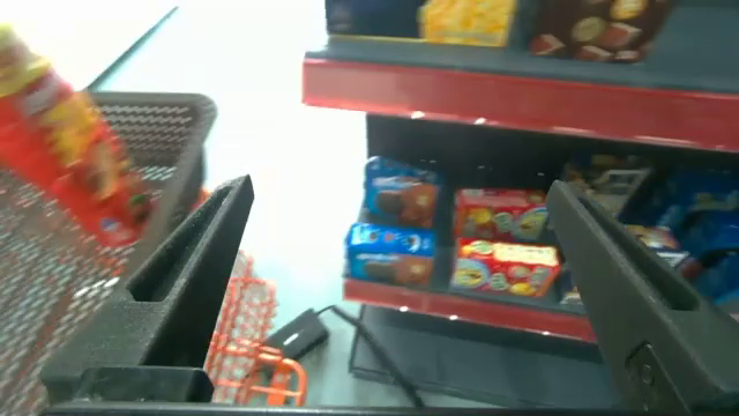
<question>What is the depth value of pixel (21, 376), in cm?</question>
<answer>Roughly 30.0 cm.</answer>
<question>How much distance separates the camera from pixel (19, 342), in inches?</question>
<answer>Estimated at 12.4 in.</answer>
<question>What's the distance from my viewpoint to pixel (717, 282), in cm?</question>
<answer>The depth is 54.2 cm.</answer>
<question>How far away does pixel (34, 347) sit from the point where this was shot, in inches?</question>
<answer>Roughly 12.4 in from the viewpoint.</answer>
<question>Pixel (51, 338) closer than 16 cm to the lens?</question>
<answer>no</answer>
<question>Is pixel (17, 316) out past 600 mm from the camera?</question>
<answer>no</answer>
